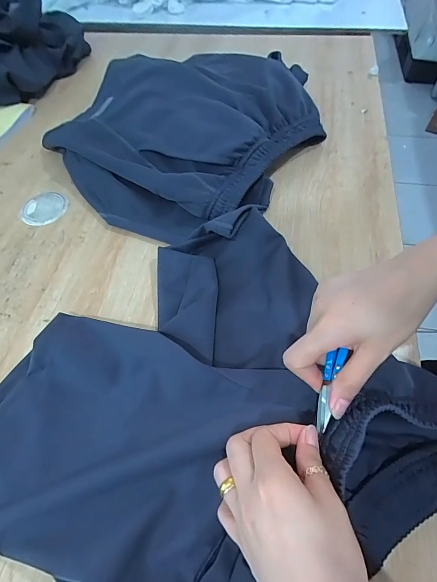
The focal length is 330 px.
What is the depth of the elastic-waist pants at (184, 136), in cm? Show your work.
Endpoints: (41, 141), (323, 140)
Real size ≈ 44.4 cm
Apparent size = √((323 − 41)² + (141 − 140)²) = 282 px
Depth = focal length × real size ÷ apparent size = 330 × 44.4 ÷ 282 = 52.0 cm
